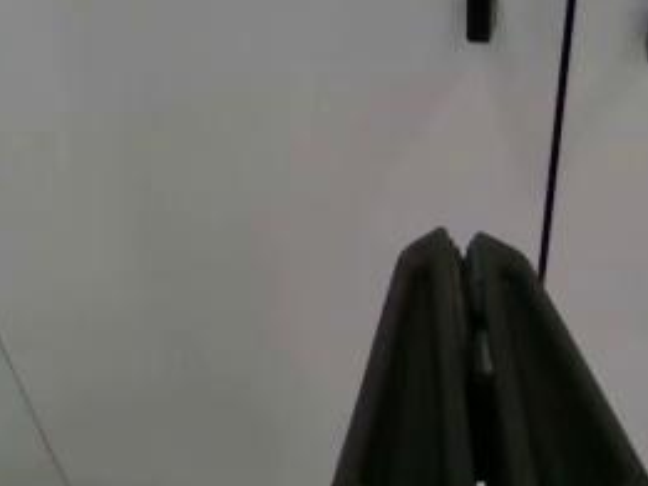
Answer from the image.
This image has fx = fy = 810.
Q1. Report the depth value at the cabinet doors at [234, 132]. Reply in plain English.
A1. I'd say 445 millimeters.

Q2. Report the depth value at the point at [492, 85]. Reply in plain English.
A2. I'd say 385 millimeters.

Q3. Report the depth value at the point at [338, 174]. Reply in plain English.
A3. I'd say 442 millimeters.

